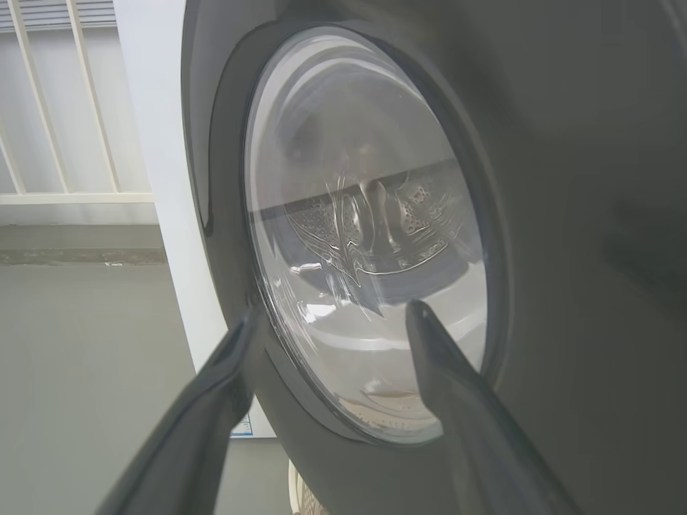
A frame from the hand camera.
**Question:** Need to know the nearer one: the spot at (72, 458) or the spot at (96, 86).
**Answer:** It looks like the spot at (72, 458) is nearer.

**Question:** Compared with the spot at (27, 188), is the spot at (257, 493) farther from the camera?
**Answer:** no

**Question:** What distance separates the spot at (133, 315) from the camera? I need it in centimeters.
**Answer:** It's 94.4 cm away.

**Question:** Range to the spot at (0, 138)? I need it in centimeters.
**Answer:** I'd estimate 104.6 cm.

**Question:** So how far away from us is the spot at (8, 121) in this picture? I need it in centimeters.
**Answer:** 106.6 cm or so.

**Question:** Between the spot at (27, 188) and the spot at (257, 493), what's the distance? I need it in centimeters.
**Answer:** It's about 127.5 cm.

